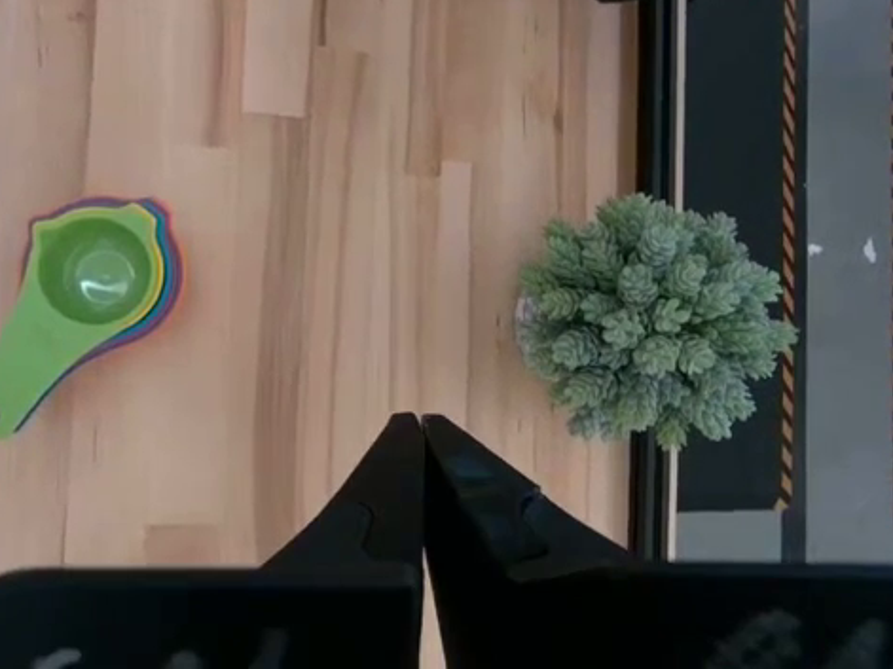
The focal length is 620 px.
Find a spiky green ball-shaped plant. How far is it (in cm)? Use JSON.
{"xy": [651, 319], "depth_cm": 32.3}
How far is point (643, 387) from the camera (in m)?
0.333
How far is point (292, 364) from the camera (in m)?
0.406
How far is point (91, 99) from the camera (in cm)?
38.5
